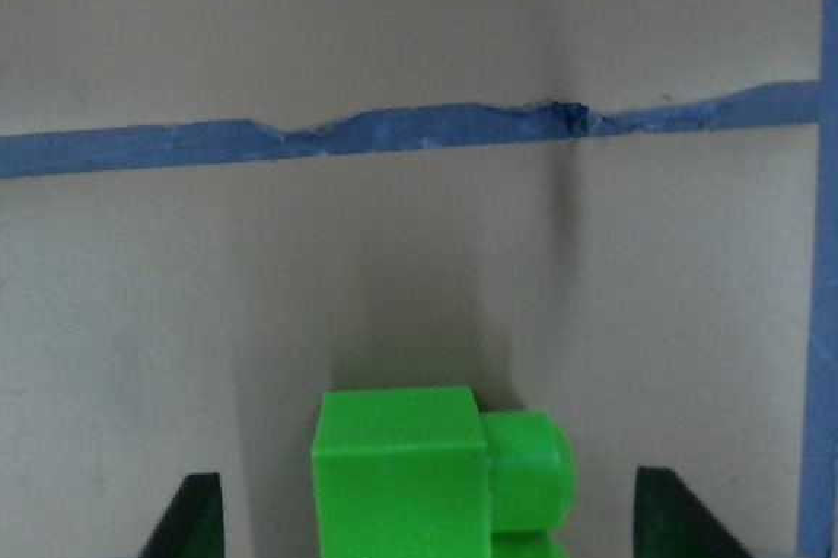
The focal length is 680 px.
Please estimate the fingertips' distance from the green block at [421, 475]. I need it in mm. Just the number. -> 17
